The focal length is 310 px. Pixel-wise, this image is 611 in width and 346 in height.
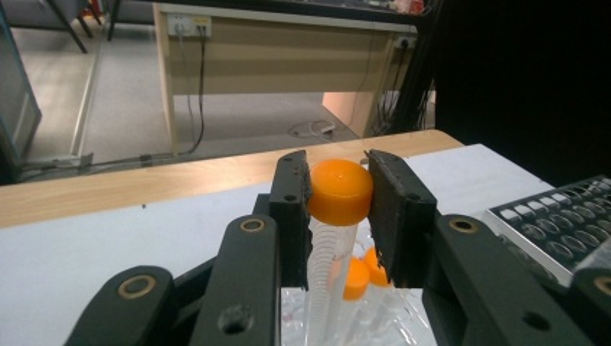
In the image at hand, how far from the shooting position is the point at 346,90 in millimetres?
1739

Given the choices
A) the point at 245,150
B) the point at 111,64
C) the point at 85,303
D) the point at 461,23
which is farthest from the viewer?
the point at 111,64

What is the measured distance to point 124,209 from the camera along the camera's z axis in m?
0.333

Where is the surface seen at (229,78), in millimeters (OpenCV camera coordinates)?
(-347, -439, 1462)

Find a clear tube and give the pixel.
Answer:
(339,192)

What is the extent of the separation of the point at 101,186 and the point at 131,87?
86.49 inches

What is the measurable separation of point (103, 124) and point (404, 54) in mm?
1741

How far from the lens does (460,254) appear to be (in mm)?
62

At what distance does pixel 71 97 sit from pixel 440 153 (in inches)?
89.79

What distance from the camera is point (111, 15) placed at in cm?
310.0

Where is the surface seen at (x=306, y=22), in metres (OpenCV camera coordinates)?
(0.011, -0.675, 1.402)

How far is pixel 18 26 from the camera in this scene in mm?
2428

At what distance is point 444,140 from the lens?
638 mm

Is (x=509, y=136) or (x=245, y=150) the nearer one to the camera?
(x=509, y=136)

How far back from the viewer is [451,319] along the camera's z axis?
6.8cm

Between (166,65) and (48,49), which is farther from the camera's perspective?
(48,49)

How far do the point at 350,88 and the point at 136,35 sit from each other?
2.927m

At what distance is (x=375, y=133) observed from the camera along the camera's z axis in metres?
1.969
